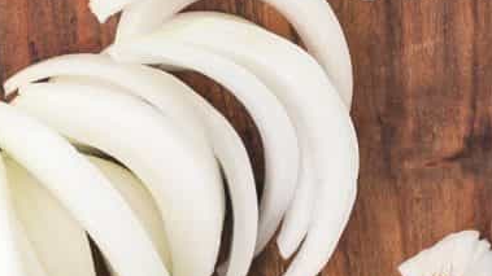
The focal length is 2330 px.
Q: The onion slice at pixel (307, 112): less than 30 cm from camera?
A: No
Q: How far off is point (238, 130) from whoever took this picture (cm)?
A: 57.3
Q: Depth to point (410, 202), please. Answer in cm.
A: 57.7
